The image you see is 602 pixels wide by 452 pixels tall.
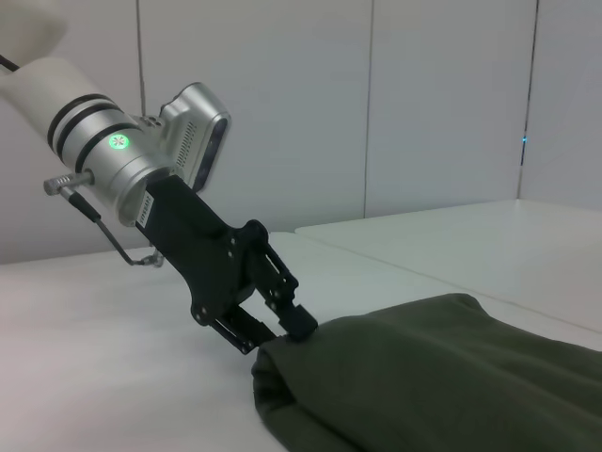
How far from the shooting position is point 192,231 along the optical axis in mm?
383

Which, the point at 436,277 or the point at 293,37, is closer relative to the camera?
the point at 436,277

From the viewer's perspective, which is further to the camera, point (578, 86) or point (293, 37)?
point (578, 86)

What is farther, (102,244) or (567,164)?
(567,164)

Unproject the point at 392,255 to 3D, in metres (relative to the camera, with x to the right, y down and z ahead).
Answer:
(0.115, 0.038, 0.759)

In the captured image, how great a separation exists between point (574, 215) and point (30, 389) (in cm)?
97.1

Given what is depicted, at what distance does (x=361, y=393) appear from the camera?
0.345 metres

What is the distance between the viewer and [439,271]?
2.244 ft

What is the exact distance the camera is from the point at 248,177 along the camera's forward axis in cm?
88.8

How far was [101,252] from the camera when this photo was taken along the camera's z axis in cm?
75.8

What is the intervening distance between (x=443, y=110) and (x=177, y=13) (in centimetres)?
51.7

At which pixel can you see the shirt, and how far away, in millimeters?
(442, 378), 334 millimeters

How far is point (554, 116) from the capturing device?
1123 millimetres

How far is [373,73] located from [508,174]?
0.403m

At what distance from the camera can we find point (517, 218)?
1035 mm

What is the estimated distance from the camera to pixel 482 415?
314 millimetres

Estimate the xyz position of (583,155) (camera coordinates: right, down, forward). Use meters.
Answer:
(0.523, -0.135, 1.087)

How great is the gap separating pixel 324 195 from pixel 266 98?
194 mm
